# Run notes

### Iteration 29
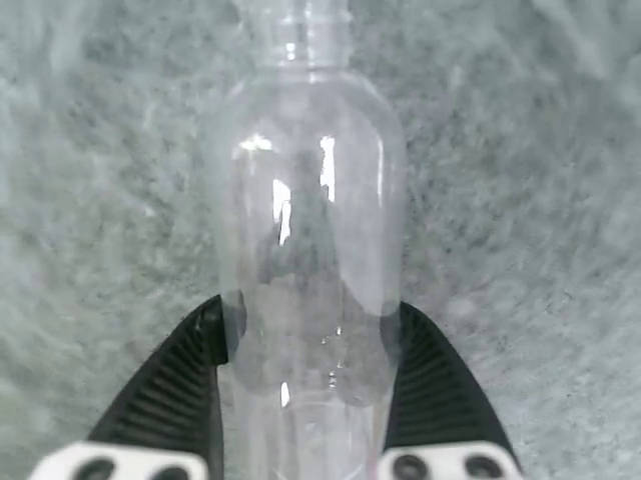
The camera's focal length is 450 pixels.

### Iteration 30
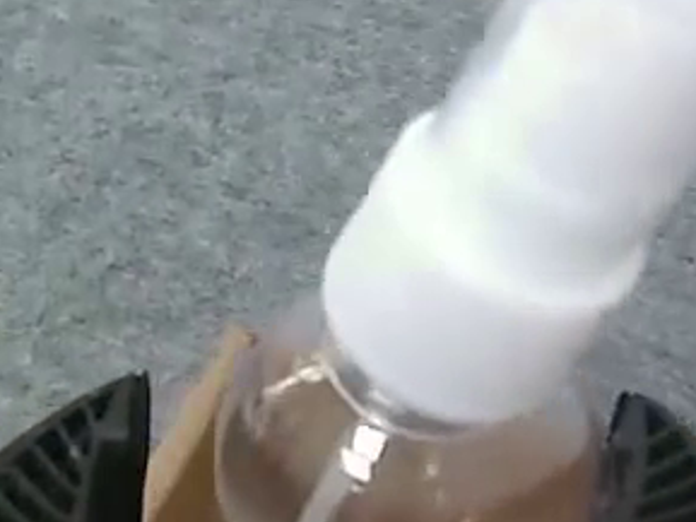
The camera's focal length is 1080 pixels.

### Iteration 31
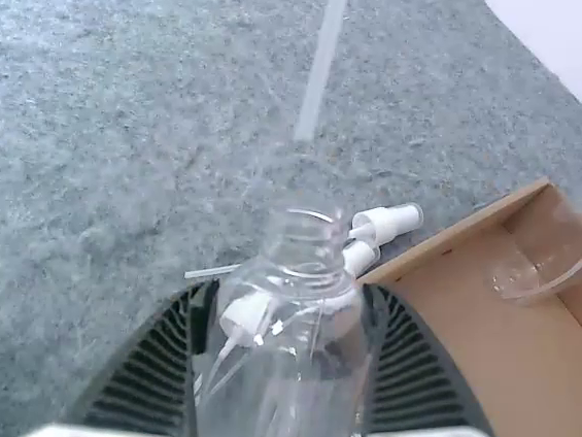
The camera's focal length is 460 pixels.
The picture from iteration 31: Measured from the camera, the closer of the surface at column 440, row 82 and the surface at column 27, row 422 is the surface at column 27, row 422.
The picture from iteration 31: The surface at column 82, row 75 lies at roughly 309 mm from the camera.
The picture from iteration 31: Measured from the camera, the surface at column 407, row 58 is 443 mm away.
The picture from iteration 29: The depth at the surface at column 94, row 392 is 139 mm.
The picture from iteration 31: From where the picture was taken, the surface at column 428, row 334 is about 106 mm away.
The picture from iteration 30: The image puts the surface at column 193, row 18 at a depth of 282 mm.
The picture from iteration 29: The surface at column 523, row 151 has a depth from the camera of 119 mm.
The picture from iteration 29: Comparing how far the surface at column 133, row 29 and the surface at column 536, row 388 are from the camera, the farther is the surface at column 536, row 388.
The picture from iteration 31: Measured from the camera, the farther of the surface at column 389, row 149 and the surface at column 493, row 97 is the surface at column 493, row 97.
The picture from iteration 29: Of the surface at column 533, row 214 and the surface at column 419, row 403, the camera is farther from the surface at column 533, row 214.
